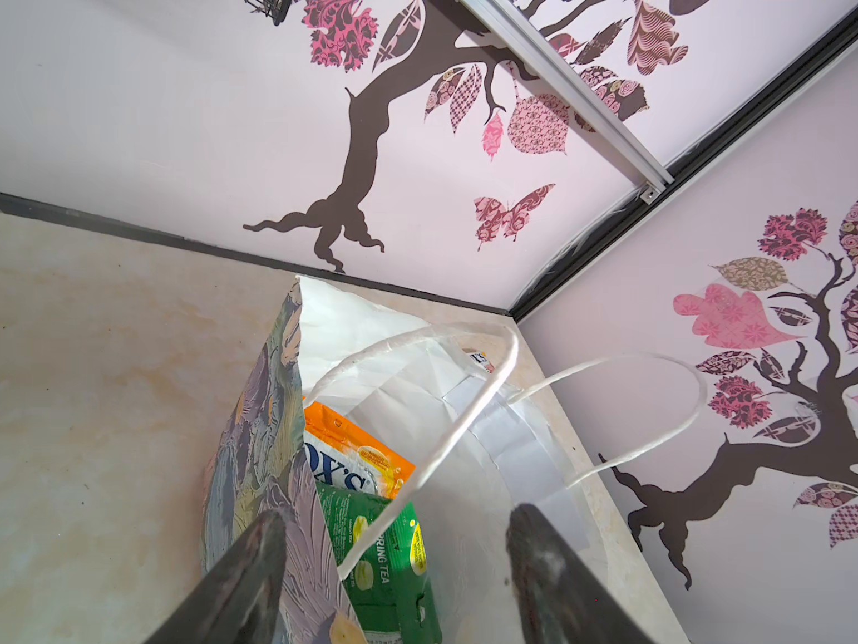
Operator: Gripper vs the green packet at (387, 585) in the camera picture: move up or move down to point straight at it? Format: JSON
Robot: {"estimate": "down"}
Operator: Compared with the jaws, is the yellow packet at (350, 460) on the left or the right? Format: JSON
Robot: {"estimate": "left"}
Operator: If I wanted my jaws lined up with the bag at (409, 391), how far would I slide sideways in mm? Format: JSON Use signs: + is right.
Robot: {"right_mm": 15}
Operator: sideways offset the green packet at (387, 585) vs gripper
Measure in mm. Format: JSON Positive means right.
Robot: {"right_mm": -3}
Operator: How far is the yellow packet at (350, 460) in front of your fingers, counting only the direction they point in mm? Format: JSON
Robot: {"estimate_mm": 135}
